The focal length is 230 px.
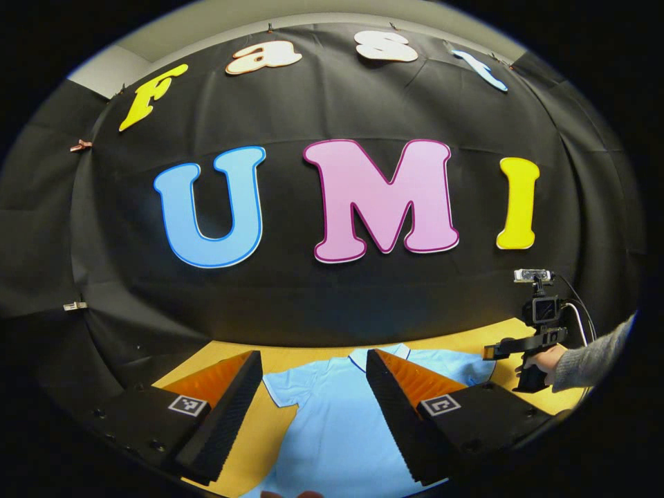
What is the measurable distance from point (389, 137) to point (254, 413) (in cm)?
74.6

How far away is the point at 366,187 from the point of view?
45.4cm

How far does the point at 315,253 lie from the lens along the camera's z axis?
0.487 metres

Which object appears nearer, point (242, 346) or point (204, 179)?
point (204, 179)

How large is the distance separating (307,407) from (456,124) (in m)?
0.838

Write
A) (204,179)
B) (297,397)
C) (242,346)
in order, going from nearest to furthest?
(297,397) → (204,179) → (242,346)

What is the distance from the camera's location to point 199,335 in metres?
0.594

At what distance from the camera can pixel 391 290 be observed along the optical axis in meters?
0.519

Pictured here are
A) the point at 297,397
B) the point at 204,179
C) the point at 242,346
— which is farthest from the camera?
the point at 242,346

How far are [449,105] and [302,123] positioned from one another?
16.19 inches

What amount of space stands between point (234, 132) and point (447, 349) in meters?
0.855

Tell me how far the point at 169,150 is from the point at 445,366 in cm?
98.3

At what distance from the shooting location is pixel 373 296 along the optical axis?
1.722ft

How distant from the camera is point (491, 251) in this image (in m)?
0.480

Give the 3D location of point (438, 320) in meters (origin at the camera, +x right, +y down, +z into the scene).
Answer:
(0.303, 0.225, 0.545)

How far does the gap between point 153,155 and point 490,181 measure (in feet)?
3.084

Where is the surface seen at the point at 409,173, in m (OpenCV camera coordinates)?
(0.176, -0.191, 0.447)

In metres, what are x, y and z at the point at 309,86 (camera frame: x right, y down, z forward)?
(-0.047, -0.492, 0.438)

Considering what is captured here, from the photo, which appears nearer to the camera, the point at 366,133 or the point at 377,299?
the point at 366,133

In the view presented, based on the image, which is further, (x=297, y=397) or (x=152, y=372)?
(x=152, y=372)

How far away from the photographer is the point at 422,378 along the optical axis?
94 millimetres

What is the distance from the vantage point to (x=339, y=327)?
0.561 m

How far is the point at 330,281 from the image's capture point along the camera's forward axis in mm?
512
